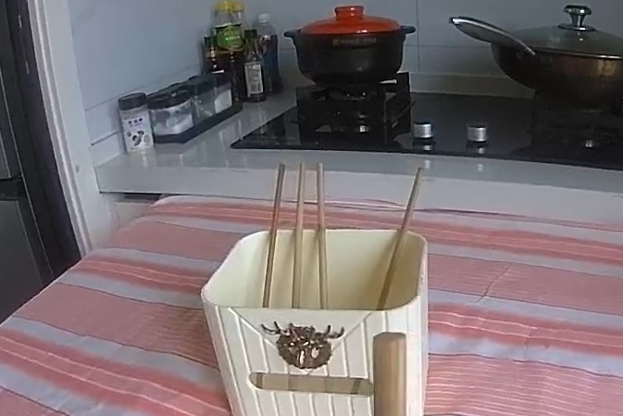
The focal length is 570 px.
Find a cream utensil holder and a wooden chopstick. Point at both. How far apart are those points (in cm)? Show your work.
Cream utensil holder: at (248, 359), depth ~ 41.3 cm
Wooden chopstick: at (392, 386), depth ~ 12.7 cm
Gap across the image ~ 10.8 cm
Depth gap = 41.3 - 12.7 = 28.6 cm
Distance = sqrt(gap across the image**2 + depth gap**2) = sqrt(10.8**2 + 28.6**2) = 30.6 cm
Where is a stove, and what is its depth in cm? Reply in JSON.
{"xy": [461, 132], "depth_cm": 95.4}
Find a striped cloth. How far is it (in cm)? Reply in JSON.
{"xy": [581, 386], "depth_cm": 47.6}
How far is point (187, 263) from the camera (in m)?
0.713
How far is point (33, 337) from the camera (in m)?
0.573
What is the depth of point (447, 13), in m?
1.195
